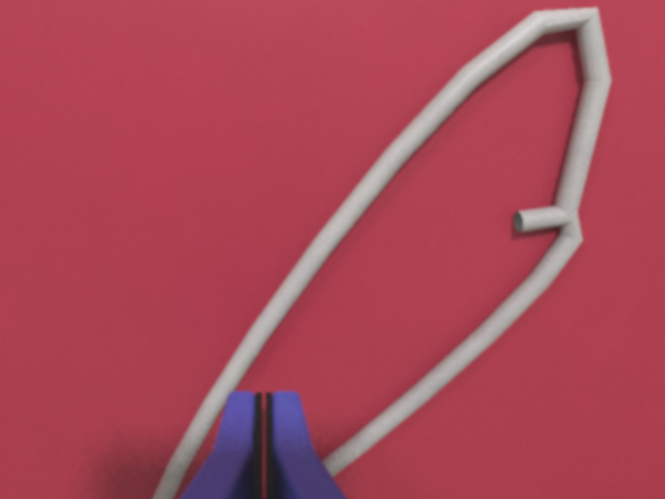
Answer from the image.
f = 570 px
> So how far away from us is point (523,335) in this picture? Answer in inches.
6.6 in.
> What depth would a depth sensor at the camera report for point (635,294)? Answer in inches.
6.6 in.
> I want to know how far point (217,21) is from the camera. Answer in inches.
5.2 in.
> how far between point (523,335) and point (635,294)
Answer in inches.
1.3 in.
> am i right that point (491,327) is further from camera than point (370,19)
Answer yes or no.
Yes.
> In this picture, how far from the camera is point (326,298)? Answer in inches.
6.2 in.
